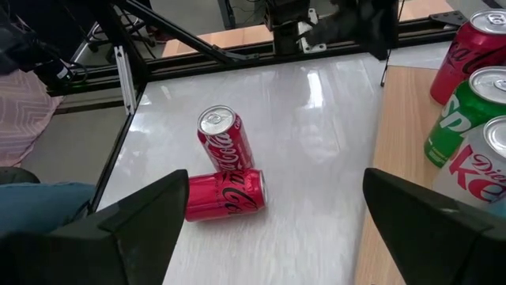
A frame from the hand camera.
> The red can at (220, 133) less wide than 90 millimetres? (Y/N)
Y.
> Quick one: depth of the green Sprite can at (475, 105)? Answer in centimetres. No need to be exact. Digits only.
25
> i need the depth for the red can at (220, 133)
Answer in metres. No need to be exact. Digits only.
0.33
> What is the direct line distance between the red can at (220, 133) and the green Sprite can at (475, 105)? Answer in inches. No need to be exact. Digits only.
11
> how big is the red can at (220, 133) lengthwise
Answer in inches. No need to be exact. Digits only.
4
